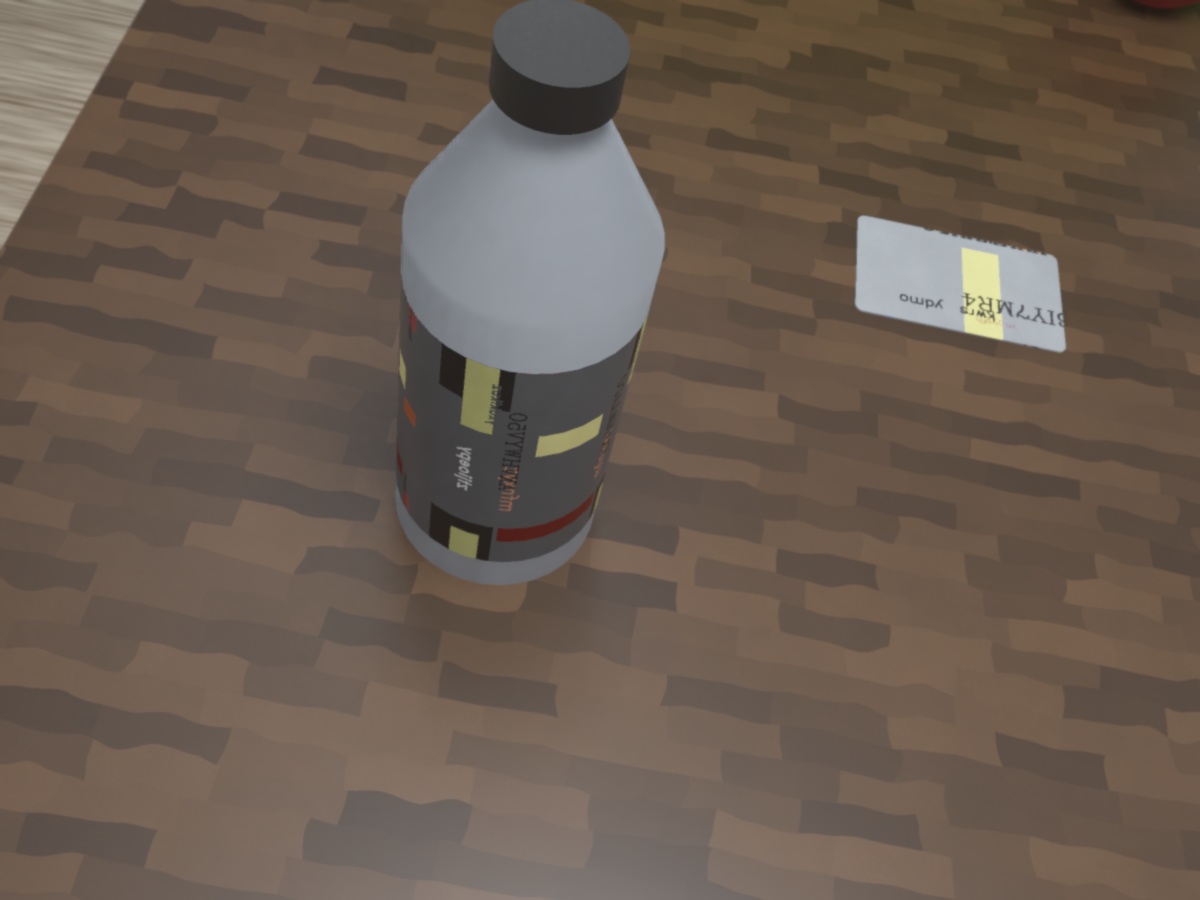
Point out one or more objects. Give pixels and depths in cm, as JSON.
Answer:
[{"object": "card", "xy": [958, 284], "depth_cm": 51.3}]

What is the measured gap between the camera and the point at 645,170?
0.526 metres

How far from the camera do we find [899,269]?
51.3cm

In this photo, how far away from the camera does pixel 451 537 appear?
0.386 m

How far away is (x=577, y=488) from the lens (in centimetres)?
37.3

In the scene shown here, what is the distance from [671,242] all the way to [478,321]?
0.216 m

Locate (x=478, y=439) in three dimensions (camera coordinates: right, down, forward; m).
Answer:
(-0.033, -0.003, 0.341)

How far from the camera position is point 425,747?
0.371 meters

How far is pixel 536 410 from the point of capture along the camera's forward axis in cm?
32.9

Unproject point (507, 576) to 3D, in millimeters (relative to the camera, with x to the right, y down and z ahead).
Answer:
(-29, 40, 401)

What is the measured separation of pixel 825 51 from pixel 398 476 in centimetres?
32.2

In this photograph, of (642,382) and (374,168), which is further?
(374,168)

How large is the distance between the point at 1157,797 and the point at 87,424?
1.197 feet

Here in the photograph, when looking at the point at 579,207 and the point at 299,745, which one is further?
the point at 299,745

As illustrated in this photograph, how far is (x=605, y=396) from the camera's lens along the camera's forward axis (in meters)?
0.339

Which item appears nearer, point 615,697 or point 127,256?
point 615,697

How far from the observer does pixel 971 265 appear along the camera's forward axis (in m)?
0.521

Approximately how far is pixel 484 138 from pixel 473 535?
0.442ft
